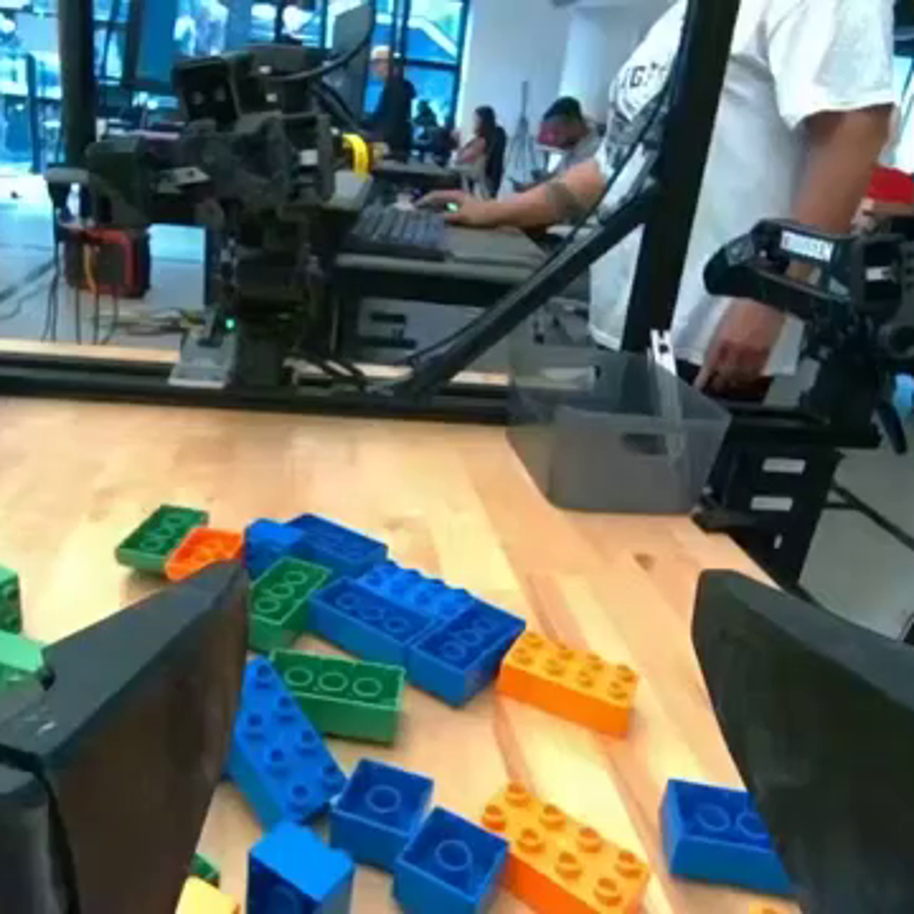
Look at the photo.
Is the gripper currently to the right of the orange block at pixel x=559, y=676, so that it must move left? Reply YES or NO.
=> NO
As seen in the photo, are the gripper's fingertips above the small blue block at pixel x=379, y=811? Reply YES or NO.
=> YES
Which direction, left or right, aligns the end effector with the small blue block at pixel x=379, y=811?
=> left
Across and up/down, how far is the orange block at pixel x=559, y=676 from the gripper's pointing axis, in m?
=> right: 0.063 m, then down: 0.184 m
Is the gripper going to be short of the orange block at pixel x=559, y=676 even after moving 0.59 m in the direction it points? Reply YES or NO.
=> NO
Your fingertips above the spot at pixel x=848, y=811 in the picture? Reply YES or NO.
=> YES
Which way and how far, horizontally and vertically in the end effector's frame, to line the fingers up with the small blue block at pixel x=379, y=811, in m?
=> left: 0.023 m, then down: 0.180 m
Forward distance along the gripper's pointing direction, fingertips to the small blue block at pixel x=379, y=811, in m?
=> 0.157 m
